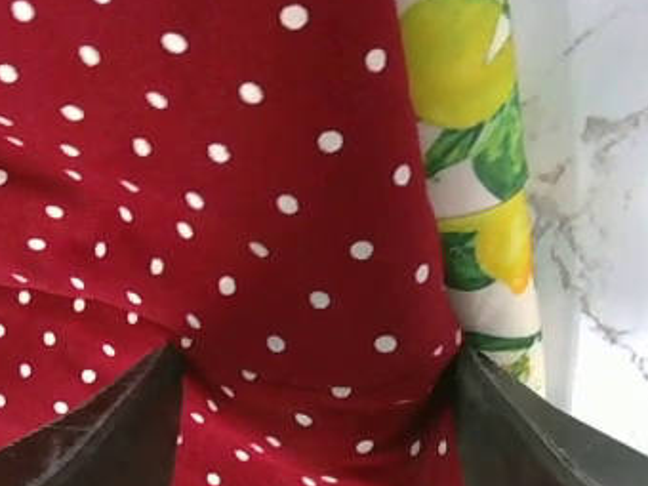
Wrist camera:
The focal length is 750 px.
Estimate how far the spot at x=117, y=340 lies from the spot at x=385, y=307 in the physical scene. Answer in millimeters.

66

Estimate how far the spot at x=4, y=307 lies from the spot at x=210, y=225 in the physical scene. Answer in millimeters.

75

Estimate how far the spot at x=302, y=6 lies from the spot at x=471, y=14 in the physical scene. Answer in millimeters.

26

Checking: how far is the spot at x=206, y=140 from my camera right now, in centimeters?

12.3

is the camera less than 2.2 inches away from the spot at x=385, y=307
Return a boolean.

False

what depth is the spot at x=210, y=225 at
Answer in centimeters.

13.0

